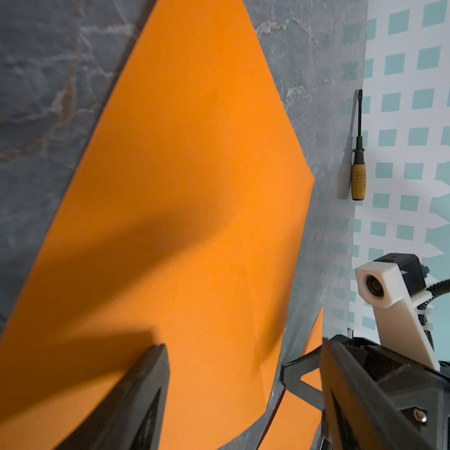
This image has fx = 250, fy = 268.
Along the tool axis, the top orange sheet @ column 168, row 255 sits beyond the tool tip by 1.8 centimeters.
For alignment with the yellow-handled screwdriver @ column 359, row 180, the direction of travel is right.
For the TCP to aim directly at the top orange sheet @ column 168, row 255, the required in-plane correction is 2.7 centimeters to the left and 3.2 centimeters up.
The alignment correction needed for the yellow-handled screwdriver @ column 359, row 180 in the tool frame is 19.6 centimeters to the right and 4.5 centimeters down.
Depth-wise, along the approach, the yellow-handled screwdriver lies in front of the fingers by 32.9 centimeters.
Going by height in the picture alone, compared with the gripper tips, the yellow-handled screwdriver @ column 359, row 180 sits higher.
